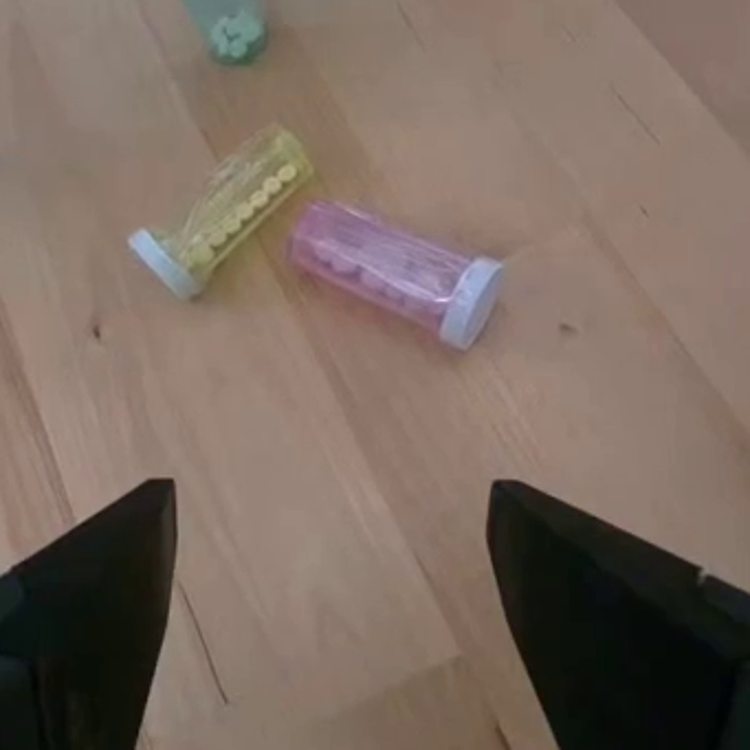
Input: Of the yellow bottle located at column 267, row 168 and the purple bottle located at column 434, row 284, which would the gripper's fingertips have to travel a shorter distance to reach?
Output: purple bottle
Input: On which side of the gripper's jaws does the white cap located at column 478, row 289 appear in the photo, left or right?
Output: right
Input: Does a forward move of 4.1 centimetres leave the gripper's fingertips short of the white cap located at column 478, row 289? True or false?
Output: True
